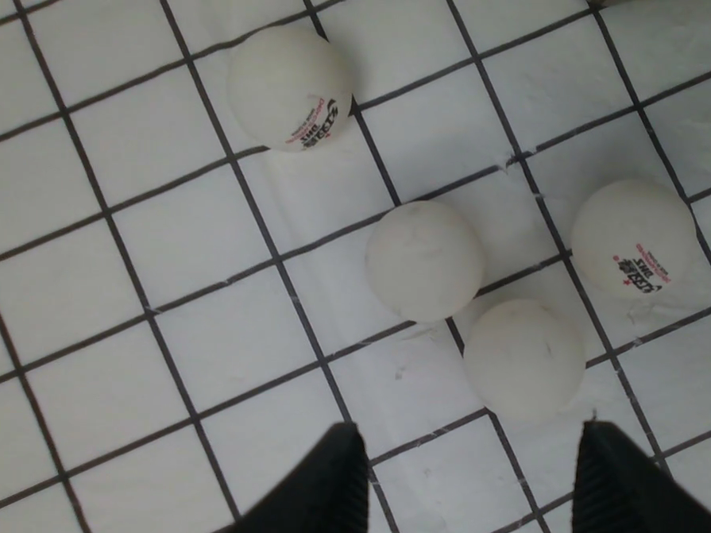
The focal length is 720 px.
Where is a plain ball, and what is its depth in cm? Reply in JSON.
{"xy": [523, 359], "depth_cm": 22.1}
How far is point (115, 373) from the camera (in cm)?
24.7
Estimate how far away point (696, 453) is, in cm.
25.6
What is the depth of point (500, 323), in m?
0.23
